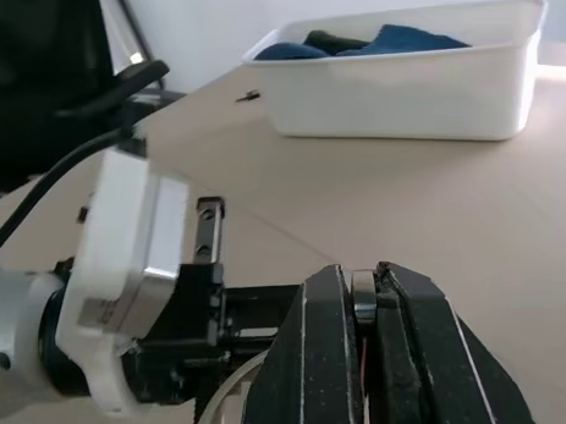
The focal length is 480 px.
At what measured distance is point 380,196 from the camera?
1.265 ft

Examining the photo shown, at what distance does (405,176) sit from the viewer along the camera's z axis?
396 millimetres

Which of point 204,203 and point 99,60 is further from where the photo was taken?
point 99,60

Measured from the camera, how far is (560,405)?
0.700 feet

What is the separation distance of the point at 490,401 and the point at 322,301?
27 mm

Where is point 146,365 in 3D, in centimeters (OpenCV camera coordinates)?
(-4.8, 5.4, 16.9)

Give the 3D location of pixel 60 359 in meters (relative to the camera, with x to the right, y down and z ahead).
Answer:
(-0.081, 0.054, 0.175)

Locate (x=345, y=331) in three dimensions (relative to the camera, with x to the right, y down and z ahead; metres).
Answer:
(0.009, 0.017, 0.066)

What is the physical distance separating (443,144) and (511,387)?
384mm

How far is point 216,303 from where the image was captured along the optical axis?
0.180 meters

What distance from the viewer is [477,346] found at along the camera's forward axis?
0.210 feet

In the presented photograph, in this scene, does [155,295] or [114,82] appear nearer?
[155,295]

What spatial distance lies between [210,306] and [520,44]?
0.291 m

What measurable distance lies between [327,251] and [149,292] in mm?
224

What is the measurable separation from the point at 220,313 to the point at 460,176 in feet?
0.858

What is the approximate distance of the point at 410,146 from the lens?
1.414 feet

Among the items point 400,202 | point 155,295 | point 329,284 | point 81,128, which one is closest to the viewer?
point 329,284

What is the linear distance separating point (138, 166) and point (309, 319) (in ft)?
0.298

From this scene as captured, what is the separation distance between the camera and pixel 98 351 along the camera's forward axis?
154 millimetres

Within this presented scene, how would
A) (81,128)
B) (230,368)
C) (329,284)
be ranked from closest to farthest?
(329,284) < (230,368) < (81,128)

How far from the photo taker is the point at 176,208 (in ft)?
0.495

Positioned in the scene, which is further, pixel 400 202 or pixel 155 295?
pixel 400 202

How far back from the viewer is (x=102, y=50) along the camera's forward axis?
3.124 feet
